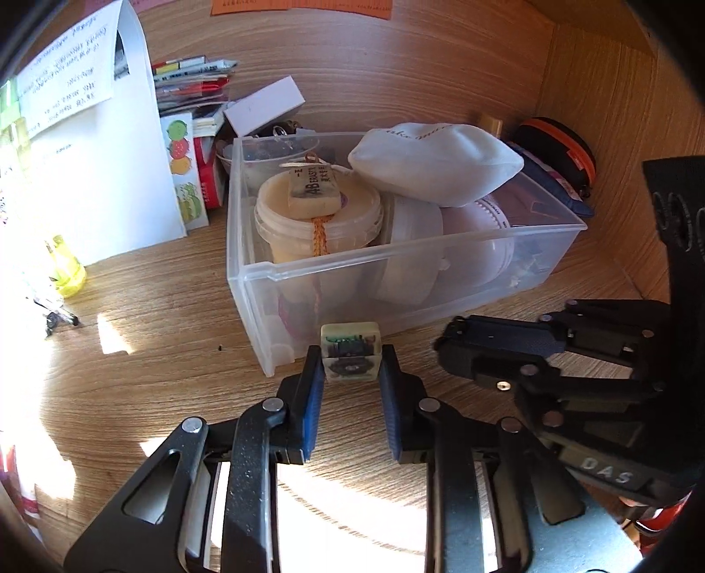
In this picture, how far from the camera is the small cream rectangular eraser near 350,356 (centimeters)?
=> 11.2cm
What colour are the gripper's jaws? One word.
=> Black
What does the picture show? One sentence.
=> A black gripper holds a small block in front of a clear plastic bin of containers on a wooden surface, with papers and other items around it.
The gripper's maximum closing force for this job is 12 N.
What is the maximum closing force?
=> 12 N
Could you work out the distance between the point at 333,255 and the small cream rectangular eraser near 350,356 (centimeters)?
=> 4.4cm
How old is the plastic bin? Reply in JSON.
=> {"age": null, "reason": "can't tell from the photo"}
